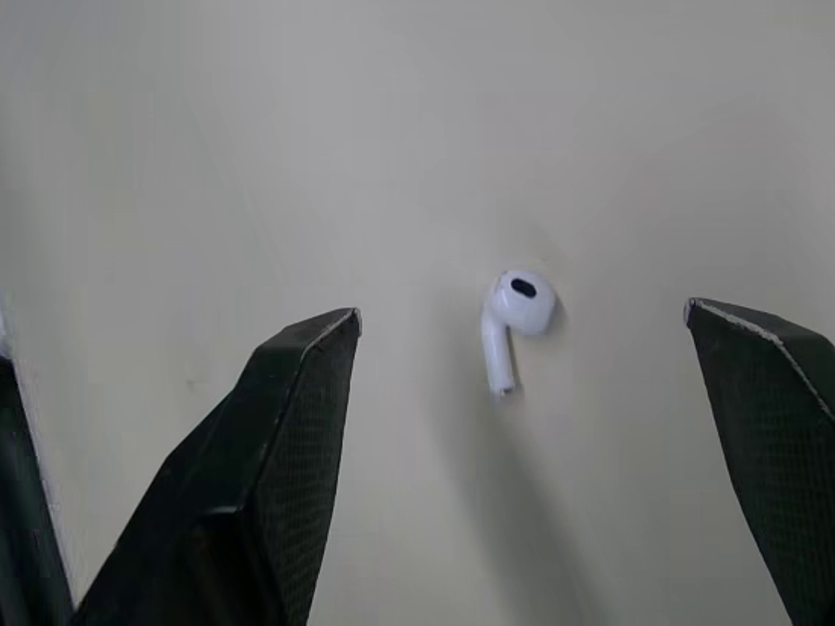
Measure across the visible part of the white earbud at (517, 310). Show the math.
Real size ≈ 2.5 cm
Endpoints: (486, 365), (538, 274)
Apparent size = sqrt((538 - 486)^2 + (365 - 274)^2) = 105 px
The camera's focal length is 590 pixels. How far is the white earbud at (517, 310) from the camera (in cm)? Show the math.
Depth = focal length * real size / apparent size = 590 * 2.5 / 105 = 14.0 cm
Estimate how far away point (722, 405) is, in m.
0.090
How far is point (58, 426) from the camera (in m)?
0.164
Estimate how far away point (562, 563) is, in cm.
13.8
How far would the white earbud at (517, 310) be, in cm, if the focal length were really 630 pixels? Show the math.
Depth = focal length * real size / apparent size = 630 * 2.5 / 105 = 15.0 cm
